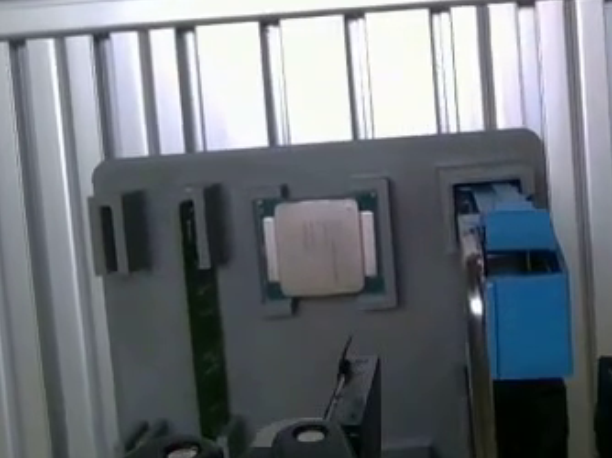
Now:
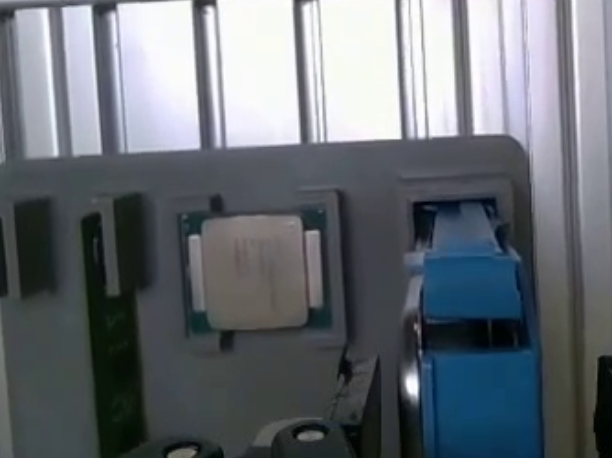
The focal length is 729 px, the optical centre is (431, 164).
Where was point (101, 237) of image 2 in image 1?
[194, 220]
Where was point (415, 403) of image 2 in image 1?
[479, 320]
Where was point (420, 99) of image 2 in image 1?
[451, 101]
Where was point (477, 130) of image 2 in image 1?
[500, 125]
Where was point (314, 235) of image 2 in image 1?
[368, 215]
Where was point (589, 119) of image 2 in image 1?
[593, 115]
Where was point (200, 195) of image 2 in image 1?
[271, 184]
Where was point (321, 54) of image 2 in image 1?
[368, 64]
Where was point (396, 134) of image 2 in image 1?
[432, 130]
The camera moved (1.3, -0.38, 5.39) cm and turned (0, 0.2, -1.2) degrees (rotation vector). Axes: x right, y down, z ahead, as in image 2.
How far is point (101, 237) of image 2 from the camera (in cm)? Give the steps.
In image 1: (194, 220)
Lens distortion: small
Without the rotation = (194, 220) rotated by (0, -0.2, 1.2) degrees = (190, 215)
Parallax in x = 190 - 101 = 89 px
Pixels from centre = 190 - 431 = -241 px
Depth = (focal length · move right - pixels from centre · move ahead) / parallax = (729 · 1.3 - (-241) · 5.39) / 89 = (947.7 - (-1298.99)) / 89 = 2246.69 / 89 = 25.2 cm
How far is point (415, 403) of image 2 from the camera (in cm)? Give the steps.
In image 1: (479, 320)
Lens distortion: small
Without the rotation = (479, 320) rotated by (0, -0.2, 1.2) degrees = (473, 321)
Parallax in y = 321 - 403 = -82 px
Pixels from centre = 321 - 164 = 157 px
Depth = (focal length · move down - pixels from centre · move ahead) / parallax = (729 · (-0.38) - 157 · 5.39) / (-82) = (-277.02 - 846.23) / (-82) = -1123.25 / (-82) = 13.7 cm
